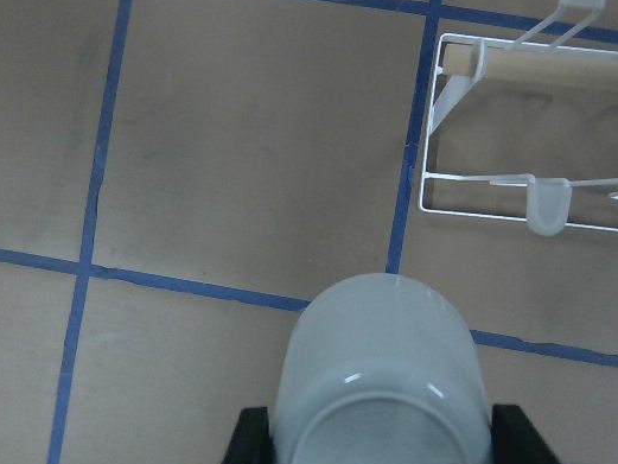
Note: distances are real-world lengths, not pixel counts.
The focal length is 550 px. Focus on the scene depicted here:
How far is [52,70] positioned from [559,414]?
475mm

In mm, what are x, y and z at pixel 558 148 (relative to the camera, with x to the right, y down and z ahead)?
(187, -63, 407)

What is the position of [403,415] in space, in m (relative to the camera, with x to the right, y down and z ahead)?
(0.023, 0.045, 0.135)

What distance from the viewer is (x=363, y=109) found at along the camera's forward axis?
0.421 meters

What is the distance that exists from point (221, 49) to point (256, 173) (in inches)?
3.94

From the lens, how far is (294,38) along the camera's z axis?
42.6 cm

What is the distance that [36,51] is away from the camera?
447 mm

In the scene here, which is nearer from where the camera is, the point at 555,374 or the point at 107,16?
the point at 555,374

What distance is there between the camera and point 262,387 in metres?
0.432

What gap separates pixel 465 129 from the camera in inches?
16.27

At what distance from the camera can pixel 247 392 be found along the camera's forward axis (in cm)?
43.4

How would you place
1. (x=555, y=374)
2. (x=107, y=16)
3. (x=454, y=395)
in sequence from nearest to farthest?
(x=454, y=395) → (x=555, y=374) → (x=107, y=16)

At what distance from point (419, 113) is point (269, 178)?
125 mm

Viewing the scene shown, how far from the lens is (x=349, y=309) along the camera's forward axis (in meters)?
0.179

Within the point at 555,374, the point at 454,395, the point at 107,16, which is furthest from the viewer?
the point at 107,16

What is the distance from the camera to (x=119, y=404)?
445 mm

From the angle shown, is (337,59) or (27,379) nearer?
(337,59)

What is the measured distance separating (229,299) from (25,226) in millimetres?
173

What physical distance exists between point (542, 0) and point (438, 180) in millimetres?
157

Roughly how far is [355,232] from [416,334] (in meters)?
0.267

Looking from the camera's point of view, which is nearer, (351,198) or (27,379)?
(351,198)

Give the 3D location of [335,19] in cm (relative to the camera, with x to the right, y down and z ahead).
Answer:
(2.0, -16.2, 42.2)

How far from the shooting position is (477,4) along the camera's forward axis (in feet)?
1.351
